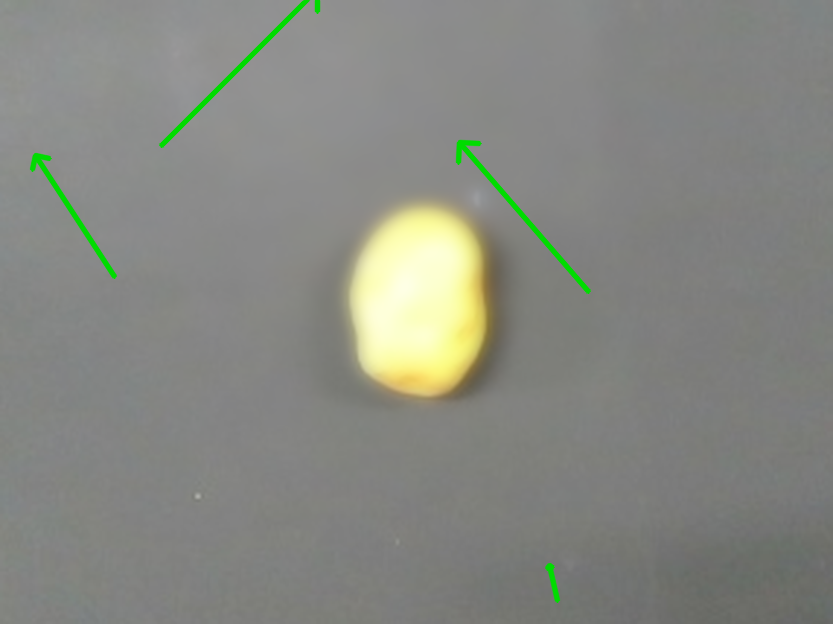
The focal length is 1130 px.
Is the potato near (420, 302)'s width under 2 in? no
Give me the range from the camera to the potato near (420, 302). 21.4 in
